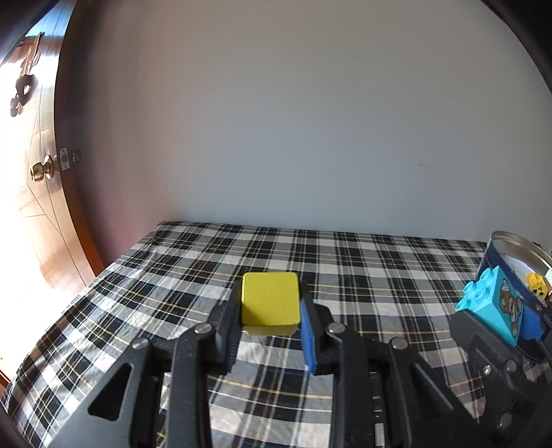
(1) please estimate depth for the yellow block seen at (270, 299)
Use centimetres.
Solution: roughly 10.0cm
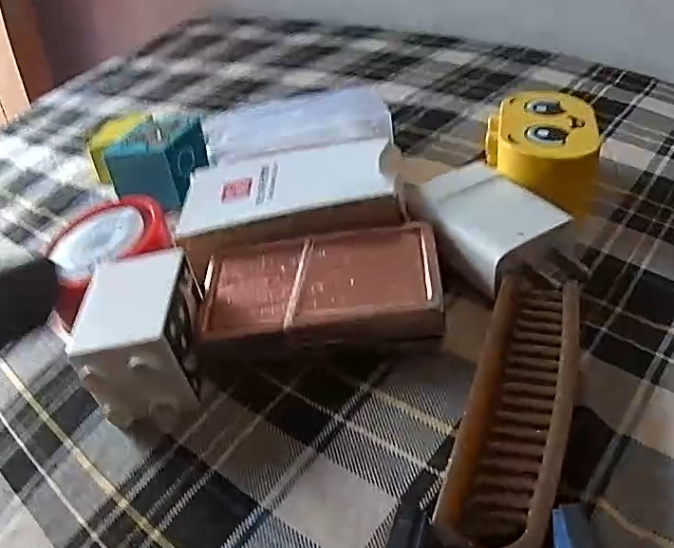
(2) please estimate depth for the yellow smiley block seen at (544, 151)
Use centimetres.
Solution: roughly 19.2cm
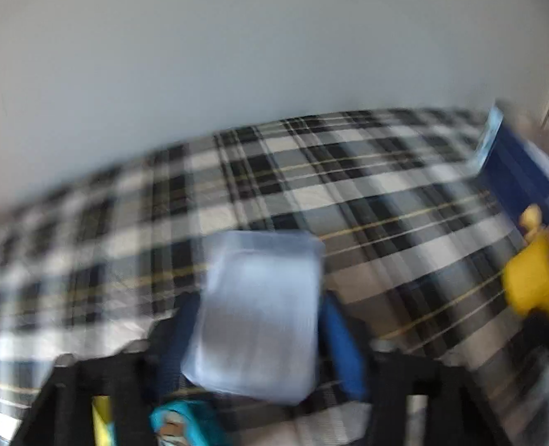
(3) please estimate depth for the pale translucent plastic box seen at (262, 315)
Use centimetres.
Solution: roughly 9.9cm
